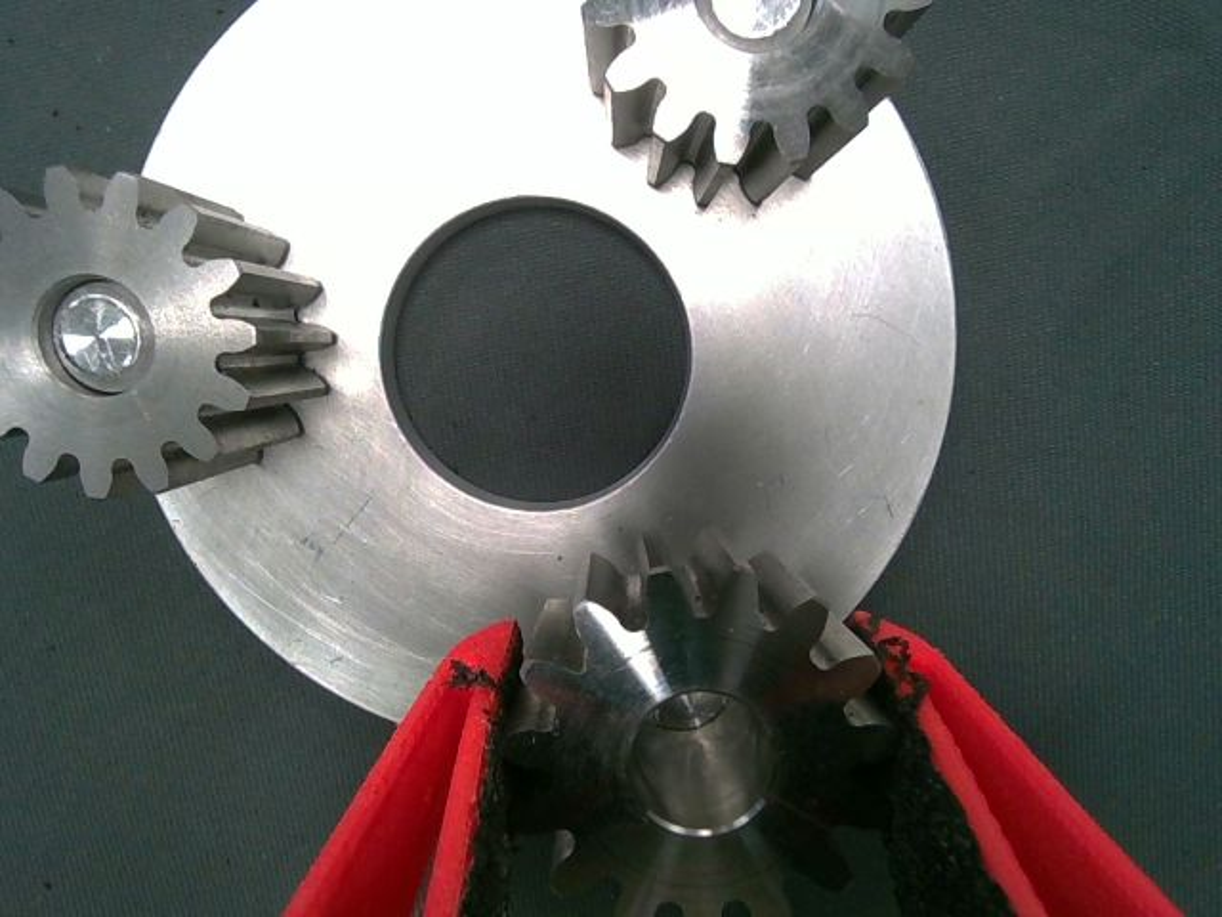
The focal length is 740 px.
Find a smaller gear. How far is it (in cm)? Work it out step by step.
Pixel: (694, 730)
Edge pixels: (514, 725), (888, 725)
Span in pixels = 888 - 514 = 374 px
Actual span ~ 4.0 cm
Distance from the camera = focal length * actual span / span in pixels = 740 * 4.0 / 374 = 7.9 cm
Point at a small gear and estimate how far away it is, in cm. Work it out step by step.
Pixel: (155, 342)
Edge pixels: (167, 188), (167, 488)
Span in pixels = 488 - 188 = 300 px
Actual span ~ 3.9 cm
Distance from the camera = focal length * actual span / span in pixels = 740 * 3.9 / 300 = 9.6 cm
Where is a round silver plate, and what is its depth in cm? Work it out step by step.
Pixel: (354, 123)
Edge pixels: (315, 359), (954, 330)
Span in pixels = sqrt((954 - 315)**2 + (359 - 330)**2) = 640 px
Actual span ~ 10.5 cm
Distance from the camera = focal length * actual span / span in pixels = 740 * 10.5 / 640 = 12.1 cm
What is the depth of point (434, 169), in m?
0.12
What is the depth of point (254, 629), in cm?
12.6
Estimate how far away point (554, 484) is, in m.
0.13
